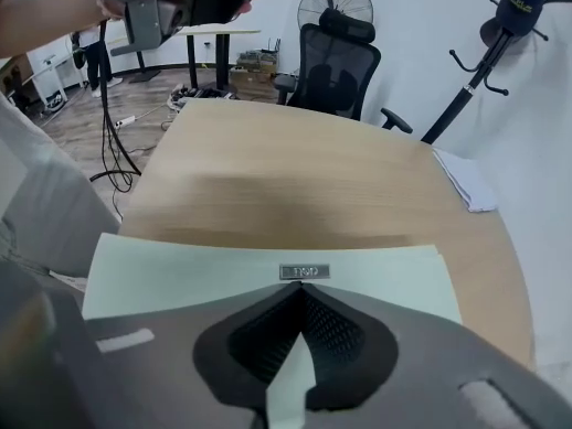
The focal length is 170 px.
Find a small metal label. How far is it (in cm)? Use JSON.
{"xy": [305, 272], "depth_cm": 11.7}
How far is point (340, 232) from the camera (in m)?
0.203
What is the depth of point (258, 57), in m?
1.891
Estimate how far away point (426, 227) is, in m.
0.245
